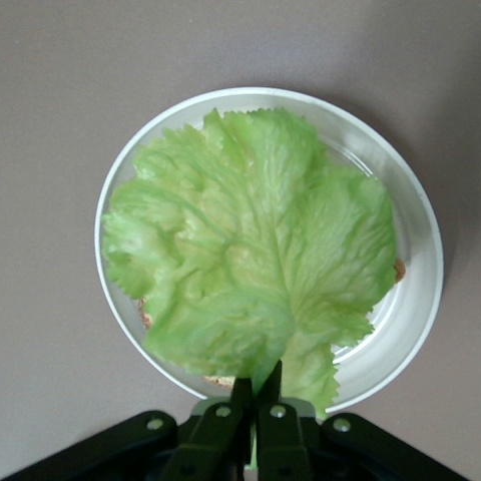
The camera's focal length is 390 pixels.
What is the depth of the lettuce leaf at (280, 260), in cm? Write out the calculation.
Physical size ≈ 10.6 cm
Opposite edges: (118, 188), (377, 303)
Size in pixels = √((377 − 118)² + (303 − 188)²) = 283 px
Distance from the camera = focal length × physical size ÷ size in pixels = 390 × 10.6 ÷ 283 = 14.6 cm
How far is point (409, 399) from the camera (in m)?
0.261
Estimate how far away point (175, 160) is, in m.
0.139
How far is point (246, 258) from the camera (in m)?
0.137
